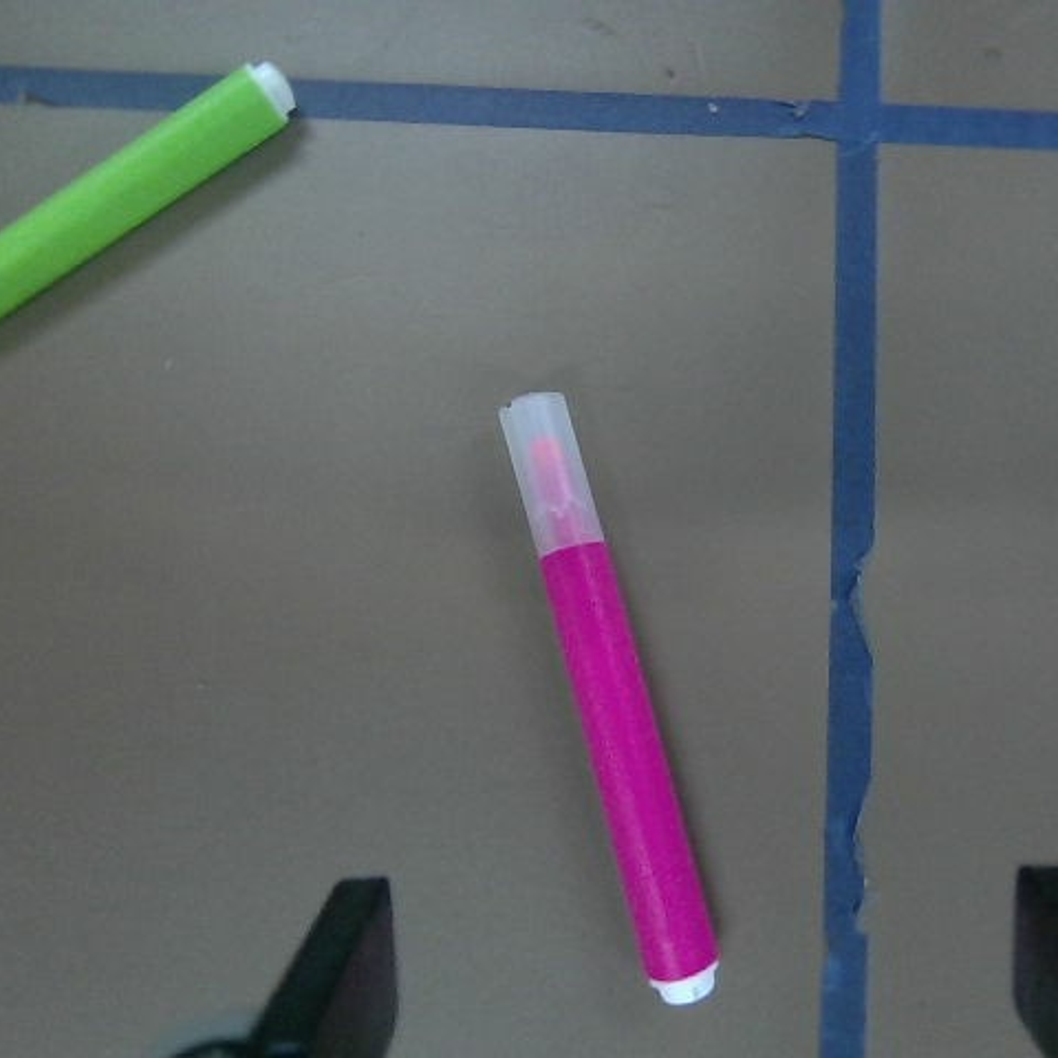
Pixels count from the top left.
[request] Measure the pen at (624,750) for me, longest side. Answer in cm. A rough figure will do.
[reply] I'd guess 14 cm.
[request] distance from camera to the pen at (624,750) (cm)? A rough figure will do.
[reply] Approximately 22 cm.
